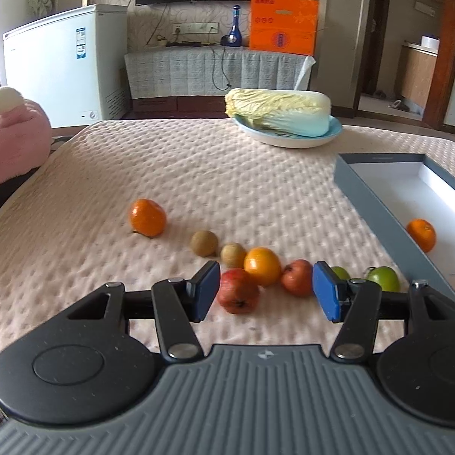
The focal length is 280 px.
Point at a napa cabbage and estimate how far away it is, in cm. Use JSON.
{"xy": [279, 110], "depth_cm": 47.6}
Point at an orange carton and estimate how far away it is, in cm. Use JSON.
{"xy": [283, 22], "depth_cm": 145.9}
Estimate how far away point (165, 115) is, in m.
1.771
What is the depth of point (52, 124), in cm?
145.2
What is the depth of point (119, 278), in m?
0.224
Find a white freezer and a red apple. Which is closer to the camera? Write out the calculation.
White freezer: at (68, 63), depth ≈ 125.1 cm
Red apple: at (238, 291), depth ≈ 20.1 cm
Compare the depths: 20.1 < 125.1
Answer: red apple
